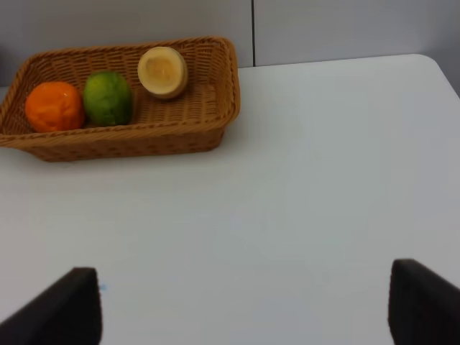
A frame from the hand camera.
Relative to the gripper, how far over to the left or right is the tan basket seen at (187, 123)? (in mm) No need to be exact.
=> 49 left
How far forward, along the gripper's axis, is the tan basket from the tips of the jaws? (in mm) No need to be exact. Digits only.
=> 375
